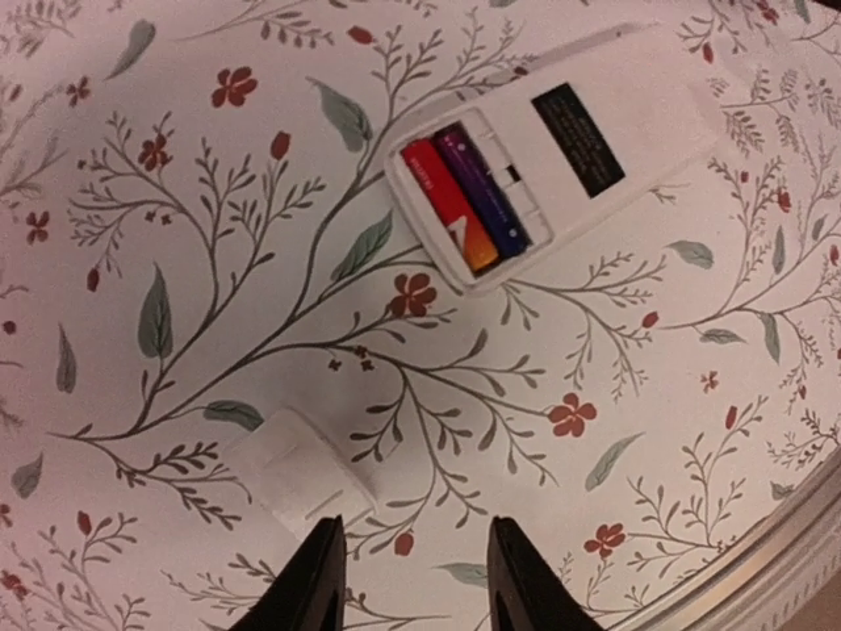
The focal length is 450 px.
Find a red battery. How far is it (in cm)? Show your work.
Pixel: (425, 163)
Edge pixels: (412, 142), (487, 266)
Apparent size = √((487 - 412)² + (266 - 142)²) = 145 px
Physical size ≈ 4.4 cm
Depth = focal length · physical size / apparent size = 450 · 4.4 / 145 = 13.7 cm
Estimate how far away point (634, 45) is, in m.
0.13
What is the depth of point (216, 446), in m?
0.14
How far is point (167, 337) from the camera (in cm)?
13.6
